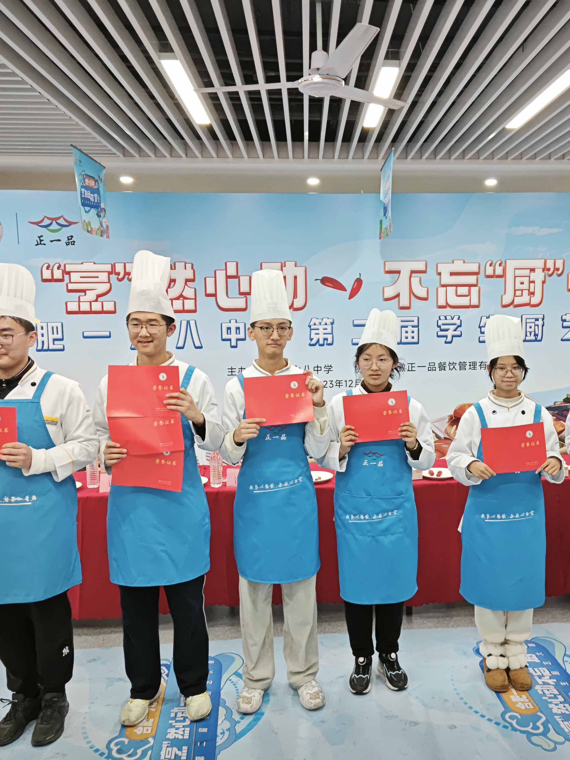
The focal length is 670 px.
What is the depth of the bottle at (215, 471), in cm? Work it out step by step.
Edges: (216, 451), (217, 487)
Actual span: about 20.8 cm
Apparent span = sqrt((217 - 216)^2 + (487 - 451)^2) = 36 px
Depth = focal length * actual span / apparent span = 670 * 20.8 / 36 = 387.1 cm
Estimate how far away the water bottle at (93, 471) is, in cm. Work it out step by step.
Edges: (94, 458), (95, 487)
Actual span: about 16.4 cm
Apparent span = sqrt((95 - 94)^2 + (487 - 458)^2) = 29 px
Depth = focal length * actual span / apparent span = 670 * 16.4 / 29 = 378.9 cm
